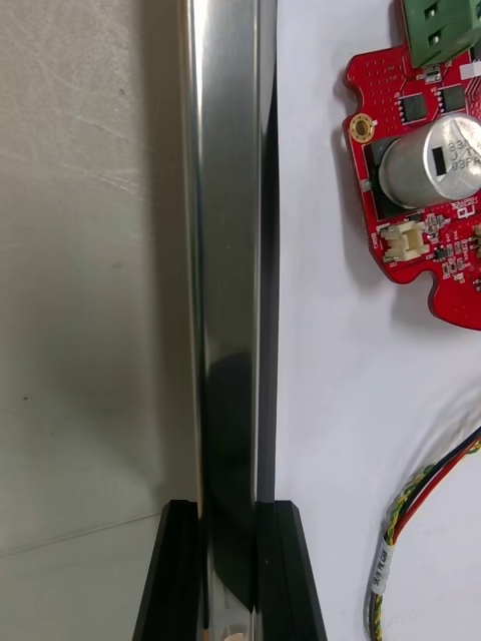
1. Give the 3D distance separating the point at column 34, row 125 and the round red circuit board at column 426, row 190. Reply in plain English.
The estimated distance from the round red circuit board at column 426, row 190 to the point at column 34, row 125 is 8.6 centimetres.
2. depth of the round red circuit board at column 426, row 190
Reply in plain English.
The distance between the camera and the round red circuit board at column 426, row 190 comes out to 9.1 centimetres.
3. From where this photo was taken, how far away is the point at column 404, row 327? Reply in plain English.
From the viewpoint of this photo, the point at column 404, row 327 is 12.0 centimetres away.
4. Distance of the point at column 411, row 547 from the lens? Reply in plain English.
The point at column 411, row 547 lies at roughly 15.3 centimetres from the camera.
